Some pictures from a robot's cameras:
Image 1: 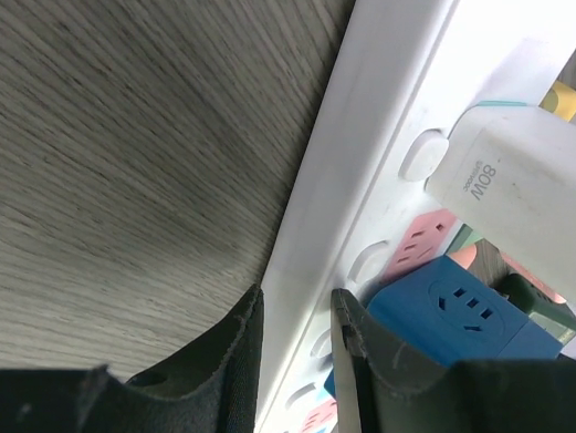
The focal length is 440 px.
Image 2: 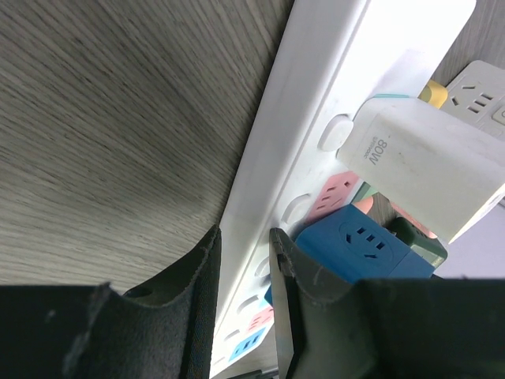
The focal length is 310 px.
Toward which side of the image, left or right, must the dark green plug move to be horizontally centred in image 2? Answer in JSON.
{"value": "left"}
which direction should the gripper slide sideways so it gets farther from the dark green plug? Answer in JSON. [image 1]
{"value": "left"}
